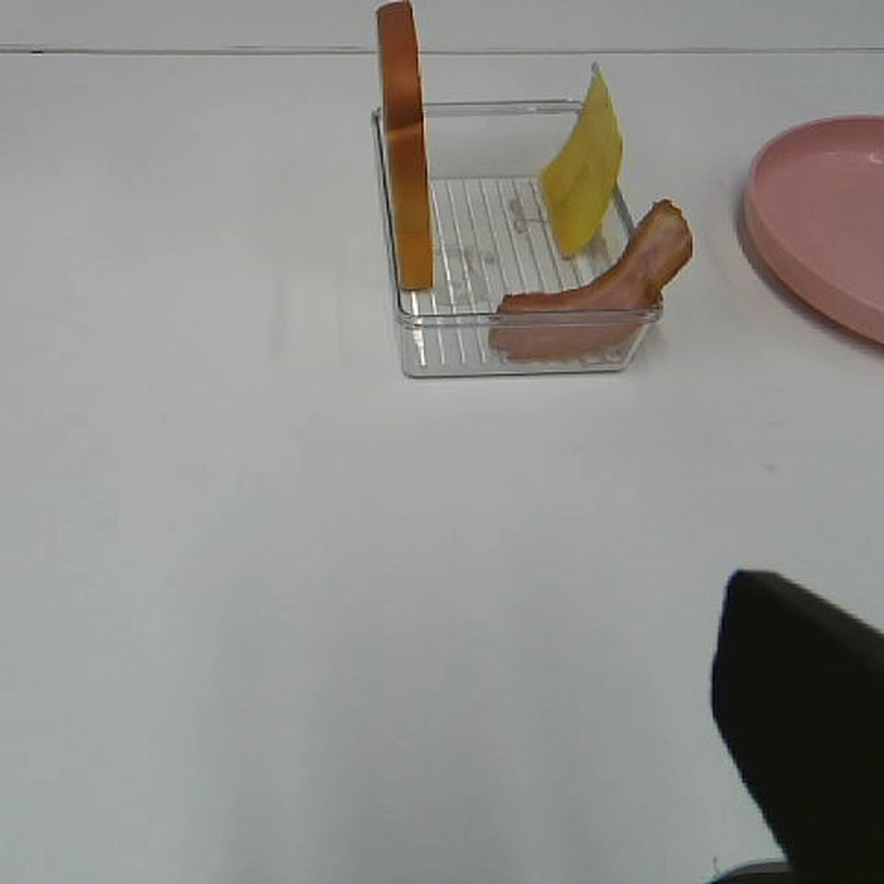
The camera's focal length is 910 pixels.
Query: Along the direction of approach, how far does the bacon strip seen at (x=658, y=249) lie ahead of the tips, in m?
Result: 0.344 m
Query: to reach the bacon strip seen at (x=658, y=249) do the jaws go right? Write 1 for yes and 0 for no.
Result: 1
